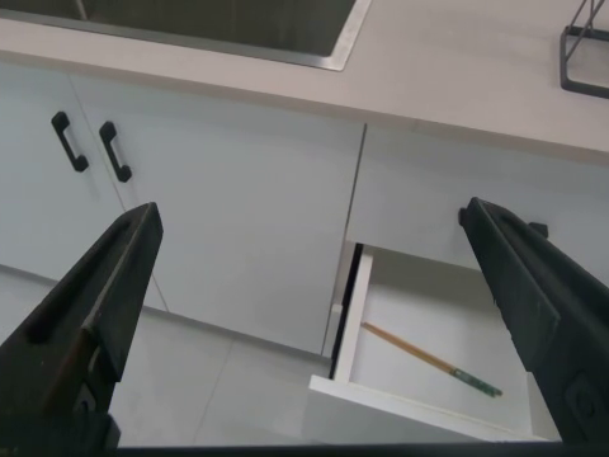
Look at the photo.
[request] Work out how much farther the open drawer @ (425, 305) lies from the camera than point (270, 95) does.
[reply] I'd say 327 mm.
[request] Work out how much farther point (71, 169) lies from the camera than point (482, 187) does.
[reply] I'd say 161 mm.
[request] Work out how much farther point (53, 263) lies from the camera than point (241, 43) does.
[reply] I'd say 400 mm.
